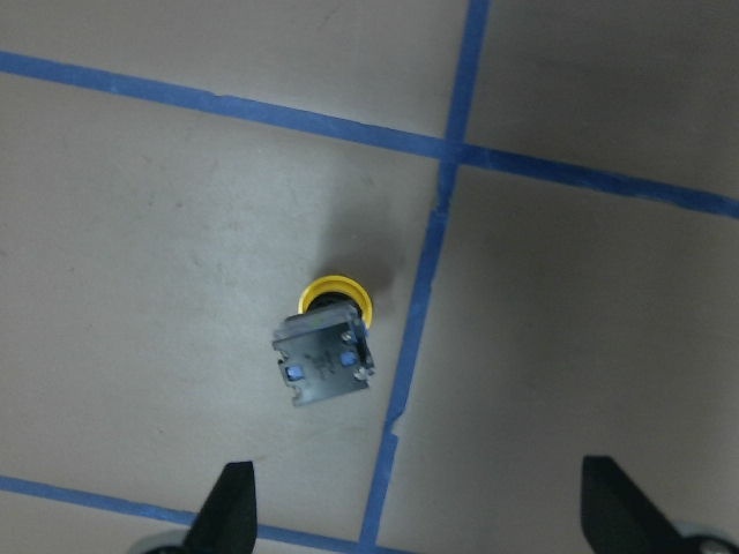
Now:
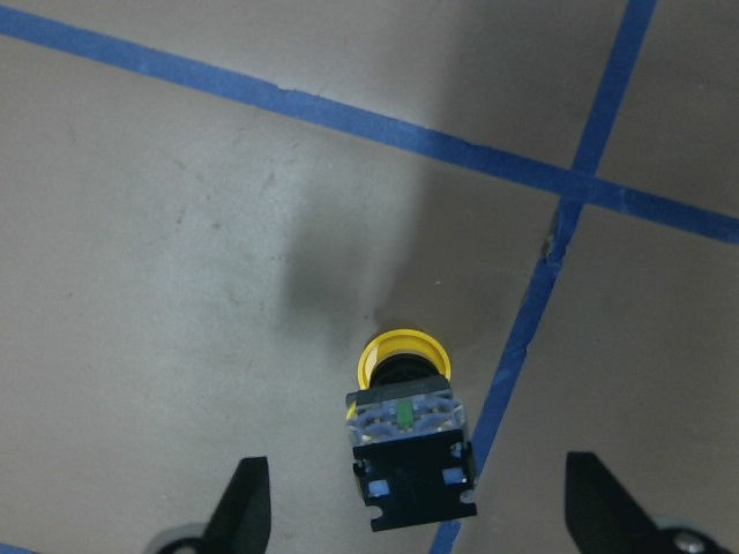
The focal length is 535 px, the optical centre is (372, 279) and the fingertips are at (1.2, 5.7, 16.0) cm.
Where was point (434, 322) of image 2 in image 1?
[355, 268]
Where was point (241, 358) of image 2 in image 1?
[208, 310]
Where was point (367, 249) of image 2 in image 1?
[296, 214]
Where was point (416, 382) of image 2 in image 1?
[330, 305]
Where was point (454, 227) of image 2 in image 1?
[361, 191]
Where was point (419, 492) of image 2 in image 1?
[325, 373]
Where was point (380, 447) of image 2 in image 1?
[291, 339]
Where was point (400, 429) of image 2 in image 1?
[307, 329]
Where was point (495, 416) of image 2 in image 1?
[414, 343]
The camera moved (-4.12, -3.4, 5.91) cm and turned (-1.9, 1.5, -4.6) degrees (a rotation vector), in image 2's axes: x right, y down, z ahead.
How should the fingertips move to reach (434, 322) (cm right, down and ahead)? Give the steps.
Same point in image 1: (355, 268)
Lens distortion: small
Corrected for the turn = (355, 268) rotated by (1.9, -1.5, 4.6) degrees = (343, 248)
Shift in x = 343 − 434 = -91 px
Pixels from centre = 343 − 372 = -29 px
Depth = (focal length × move right − pixels from centre × move ahead) / shift = (535 × (-4.12) − (-29) × 5.91) / (-91) = (-2204.2 − (-171.39)) / (-91) = -2032.81 / (-91) = 22.3 cm
Right of the camera = (x − centre x) × depth / focal length = (434 − 372) × 22.3 / 535 = 2.6 cm
Down from the camera = (y − centre y) × depth / focal length = (322 − 279) × 22.3 / 535 = 1.8 cm
From the fingertips = (right, down, depth) − fingertips = (2.6, 1.8, 22.3) − (1.2, 5.7, 16.0) = (1.4, -3.9, 6.3) cm
Would the fingertips close on that exact spot? no
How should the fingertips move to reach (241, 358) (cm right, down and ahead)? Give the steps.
Same point in image 1: (208, 310)
Lens distortion: small
Corrected for the turn = (208, 310) rotated by (1.9, -1.5, 4.6) degrees = (191, 279)
Shift in y = 279 − 358 = -79 px
Pixels from centre = 279 − 279 = 0 px
Depth = (focal length × move down − pixels from centre × move ahead) / shift = (535 × (-3.4) − 0 × 5.91) / (-79) = (-1819 − 0) / (-79) = -1819 / (-79) = 23.0 cm
Right of the camera = (x − centre x) × depth / focal length = (241 − 372) × 23.0 / 535 = -5.6 cm
Down from the camera = (y − centre y) × depth / focal length = (358 − 279) × 23.0 / 535 = 3.4 cm
From the fingertips = (right, down, depth) − fingertips = (-5.6, 3.4, 23.0) − (1.2, 5.7, 16.0) = (-6.8, -2.3, 7.0) cm
Would the fingertips close on that exact spot? no
